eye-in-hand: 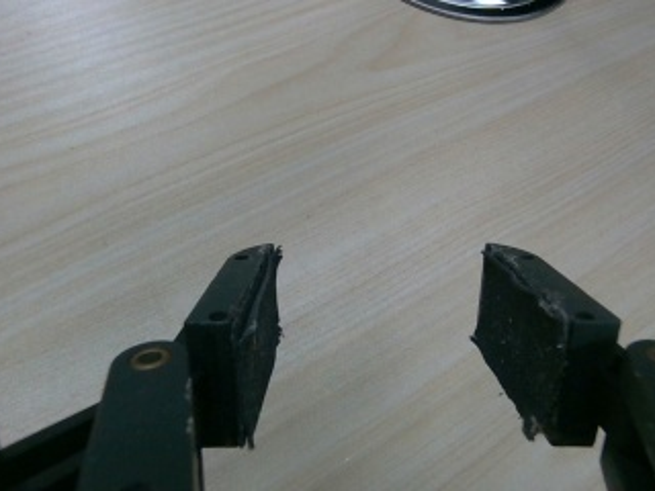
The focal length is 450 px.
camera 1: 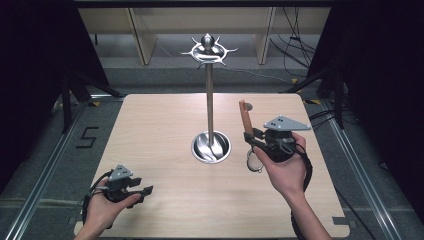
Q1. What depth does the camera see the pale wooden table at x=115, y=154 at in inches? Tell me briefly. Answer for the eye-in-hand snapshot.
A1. 7.1 inches from the camera.

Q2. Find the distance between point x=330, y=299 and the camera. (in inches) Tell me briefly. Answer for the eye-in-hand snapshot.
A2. I'd say 6.3 inches.

